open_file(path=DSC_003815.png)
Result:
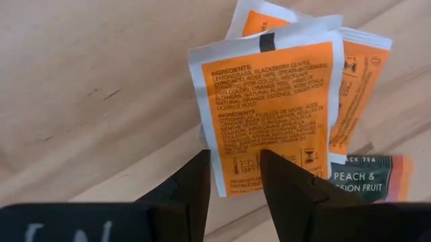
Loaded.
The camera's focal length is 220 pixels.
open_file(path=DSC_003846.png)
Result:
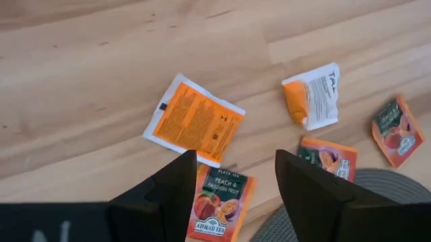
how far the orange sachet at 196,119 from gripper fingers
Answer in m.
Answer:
0.104 meters
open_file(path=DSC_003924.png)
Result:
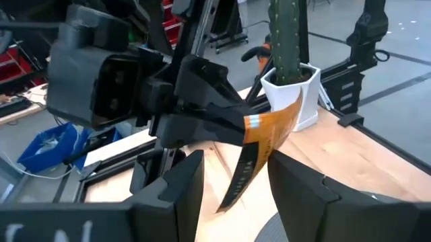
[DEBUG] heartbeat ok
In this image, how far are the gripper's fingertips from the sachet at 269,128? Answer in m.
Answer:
0.028 meters
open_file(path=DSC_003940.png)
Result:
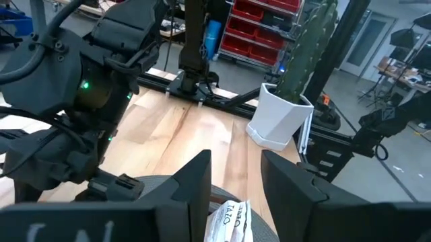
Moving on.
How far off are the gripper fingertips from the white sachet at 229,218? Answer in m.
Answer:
0.193 meters
